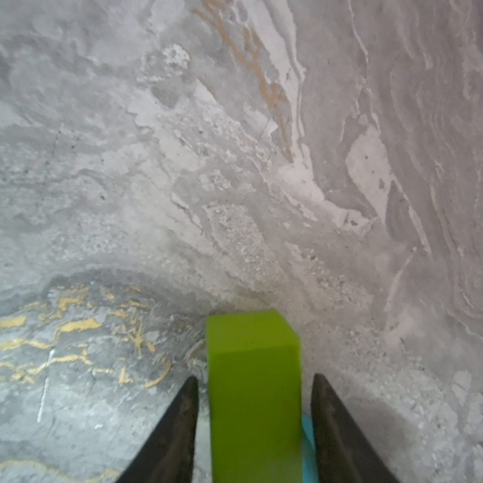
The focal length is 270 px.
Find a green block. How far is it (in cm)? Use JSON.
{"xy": [269, 413], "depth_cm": 7.9}
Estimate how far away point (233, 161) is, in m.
0.10
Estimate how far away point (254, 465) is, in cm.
7.9
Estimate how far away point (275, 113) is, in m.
0.11
